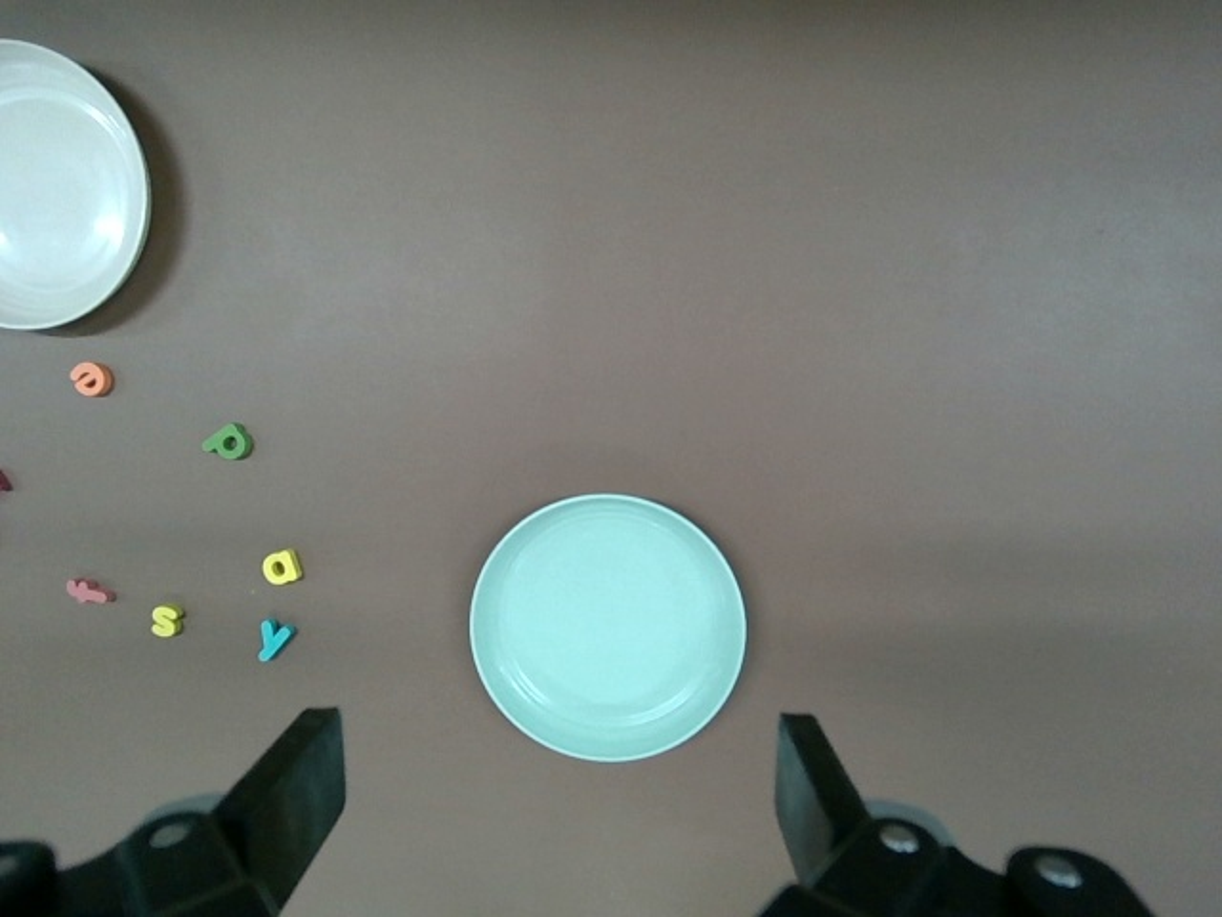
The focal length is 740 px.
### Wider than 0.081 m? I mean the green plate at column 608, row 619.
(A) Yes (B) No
A

